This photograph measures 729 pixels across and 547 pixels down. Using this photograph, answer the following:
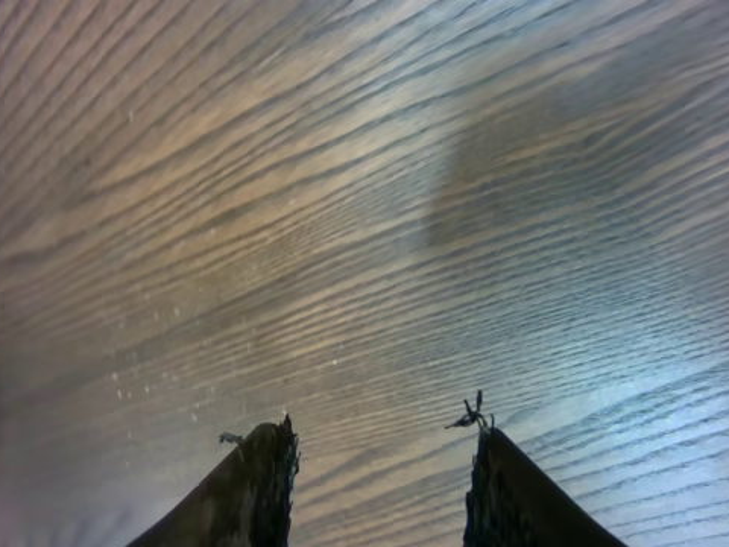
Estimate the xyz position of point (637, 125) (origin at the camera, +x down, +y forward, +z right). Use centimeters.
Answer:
(-4.6, 14.8, 8.5)

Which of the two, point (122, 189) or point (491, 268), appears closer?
point (491, 268)

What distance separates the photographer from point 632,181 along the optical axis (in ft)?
0.507

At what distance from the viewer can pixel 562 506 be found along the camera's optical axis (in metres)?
0.062

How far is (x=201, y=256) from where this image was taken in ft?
0.718

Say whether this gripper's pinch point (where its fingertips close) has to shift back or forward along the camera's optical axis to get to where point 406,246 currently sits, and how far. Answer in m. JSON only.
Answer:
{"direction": "forward", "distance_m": 0.093}

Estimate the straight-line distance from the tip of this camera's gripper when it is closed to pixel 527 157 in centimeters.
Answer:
11.1

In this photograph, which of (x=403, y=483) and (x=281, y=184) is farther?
(x=403, y=483)

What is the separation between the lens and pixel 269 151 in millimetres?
190

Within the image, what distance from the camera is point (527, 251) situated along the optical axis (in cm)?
17.3

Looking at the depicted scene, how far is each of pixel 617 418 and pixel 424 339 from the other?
8.1 centimetres

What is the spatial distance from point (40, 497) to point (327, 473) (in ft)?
0.716

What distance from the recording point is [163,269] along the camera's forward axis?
0.229m

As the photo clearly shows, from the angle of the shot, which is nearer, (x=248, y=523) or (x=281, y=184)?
(x=248, y=523)

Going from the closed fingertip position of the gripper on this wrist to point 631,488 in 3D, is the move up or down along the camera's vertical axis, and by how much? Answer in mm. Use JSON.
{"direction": "down", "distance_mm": 54}

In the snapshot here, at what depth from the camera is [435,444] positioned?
21.7 cm

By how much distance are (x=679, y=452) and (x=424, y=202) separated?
0.451 feet

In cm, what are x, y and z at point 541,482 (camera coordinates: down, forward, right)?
(3.0, 6.8, 2.5)

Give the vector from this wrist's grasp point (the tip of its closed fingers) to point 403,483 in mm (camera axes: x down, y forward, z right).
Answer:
(65, 137, 14)

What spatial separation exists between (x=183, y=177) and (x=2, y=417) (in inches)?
8.67

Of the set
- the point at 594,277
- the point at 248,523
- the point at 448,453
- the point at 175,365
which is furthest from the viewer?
the point at 175,365

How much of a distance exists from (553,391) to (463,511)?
0.079 metres

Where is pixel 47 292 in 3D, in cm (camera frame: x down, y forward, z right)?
(1.0, 25.8, -16.1)

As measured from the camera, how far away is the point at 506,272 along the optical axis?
0.586 feet

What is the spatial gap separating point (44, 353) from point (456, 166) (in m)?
0.246

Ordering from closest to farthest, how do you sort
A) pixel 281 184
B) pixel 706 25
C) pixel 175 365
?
pixel 706 25, pixel 281 184, pixel 175 365

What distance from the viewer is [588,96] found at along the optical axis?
0.150 m
